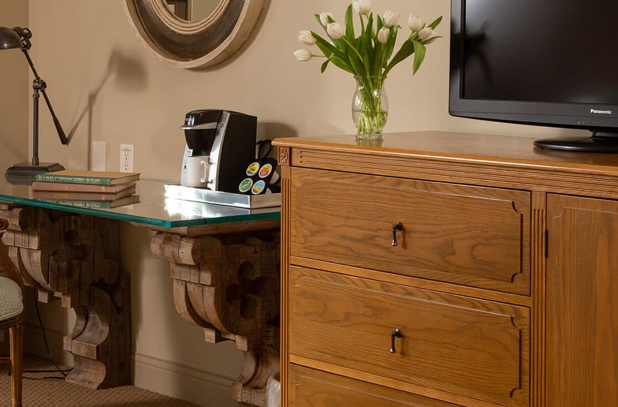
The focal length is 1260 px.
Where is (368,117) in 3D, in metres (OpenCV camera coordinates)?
(0.16, -0.23, 3.31)

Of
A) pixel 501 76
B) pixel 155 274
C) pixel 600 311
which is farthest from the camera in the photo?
pixel 155 274

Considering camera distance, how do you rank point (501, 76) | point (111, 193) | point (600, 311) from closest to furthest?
point (600, 311) < point (501, 76) < point (111, 193)

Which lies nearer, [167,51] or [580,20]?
[580,20]

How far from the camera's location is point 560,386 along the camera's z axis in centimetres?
265

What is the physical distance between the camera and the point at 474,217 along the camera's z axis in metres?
2.79

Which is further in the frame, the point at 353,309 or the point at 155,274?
the point at 155,274

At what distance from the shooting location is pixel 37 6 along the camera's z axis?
503 centimetres

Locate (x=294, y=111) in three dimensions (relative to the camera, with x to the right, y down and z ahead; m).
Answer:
(-0.04, -0.29, 3.94)

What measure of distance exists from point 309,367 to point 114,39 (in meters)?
1.91

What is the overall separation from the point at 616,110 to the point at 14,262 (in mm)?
2342

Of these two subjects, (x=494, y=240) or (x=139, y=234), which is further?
(x=139, y=234)

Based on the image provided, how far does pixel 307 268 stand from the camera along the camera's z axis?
318cm

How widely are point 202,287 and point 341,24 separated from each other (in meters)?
0.87

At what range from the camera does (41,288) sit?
438 centimetres

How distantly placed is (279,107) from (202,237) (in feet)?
1.92

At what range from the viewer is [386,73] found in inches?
130

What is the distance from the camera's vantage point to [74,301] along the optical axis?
4454 mm

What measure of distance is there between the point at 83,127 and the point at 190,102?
2.24 ft

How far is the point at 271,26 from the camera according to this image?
402 centimetres

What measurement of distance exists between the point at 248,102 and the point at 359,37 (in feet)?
2.76

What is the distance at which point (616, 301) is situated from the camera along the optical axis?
8.33ft

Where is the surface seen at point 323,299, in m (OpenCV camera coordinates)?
(0.04, 0.24, 3.14)
